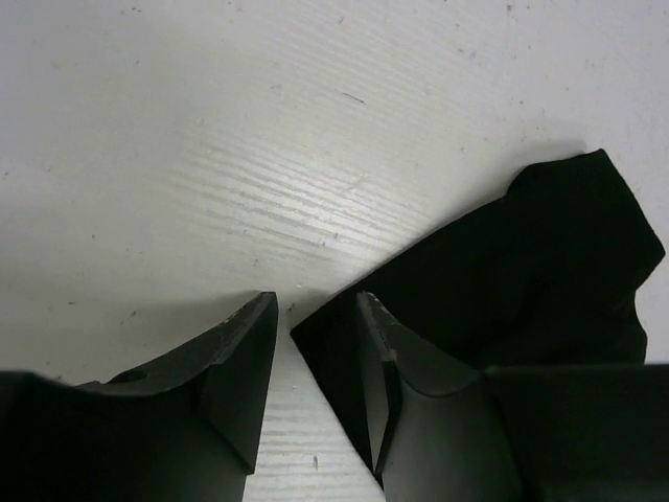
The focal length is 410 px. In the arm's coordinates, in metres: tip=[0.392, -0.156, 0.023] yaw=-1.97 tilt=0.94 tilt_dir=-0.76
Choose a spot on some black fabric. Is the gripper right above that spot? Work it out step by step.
Black fabric: pixel (528, 281)
Going straight down, the gripper lands at: (304, 299)
Gap right in the picture ≈ 0.108 m
Gap up in the picture ≈ 0.003 m
Picture right, in the arm's axes = (cos(yaw), sin(yaw)) = (cos(-1.97), sin(-1.97)) = (-0.389, -0.921)
Picture up, in the arm's axes = (-sin(yaw), cos(yaw)) = (0.921, -0.389)
Move = gap right × picture right + gap up × picture up = 0.108 × (-0.389, -0.921) + 0.003 × (0.921, -0.389) = (-0.039, -0.101) m
Goal = tip + move = (0.392, -0.156) + (-0.039, -0.101) = (0.353, -0.257) m
Length of the move = √((-0.039)² + (-0.101)²) = 0.108 m
Lined up (within 0.02 m)? 0.108 ≥ 0.02, so no
